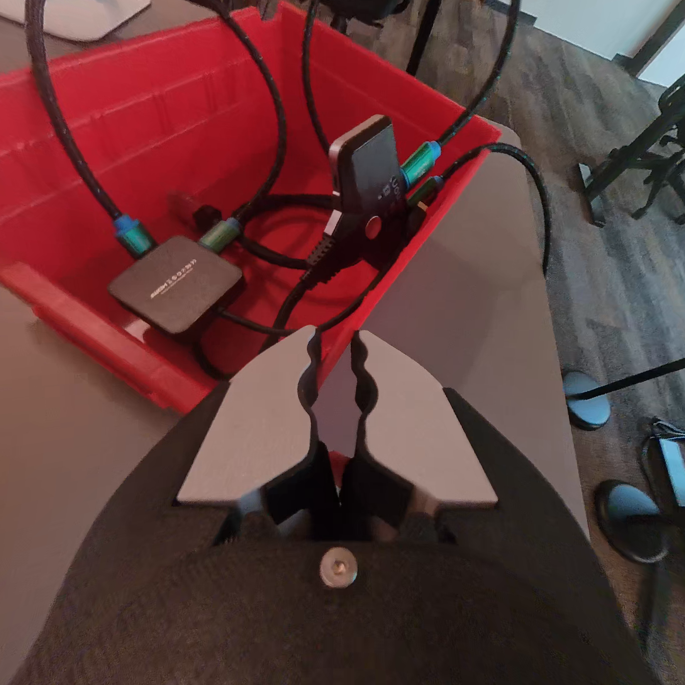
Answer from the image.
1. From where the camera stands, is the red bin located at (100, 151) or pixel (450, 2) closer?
the red bin located at (100, 151)
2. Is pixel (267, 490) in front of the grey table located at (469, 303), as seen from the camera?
yes
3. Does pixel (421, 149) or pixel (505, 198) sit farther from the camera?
pixel (505, 198)
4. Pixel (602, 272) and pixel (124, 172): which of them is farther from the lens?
pixel (602, 272)
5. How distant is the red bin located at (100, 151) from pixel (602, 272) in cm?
210.4 cm
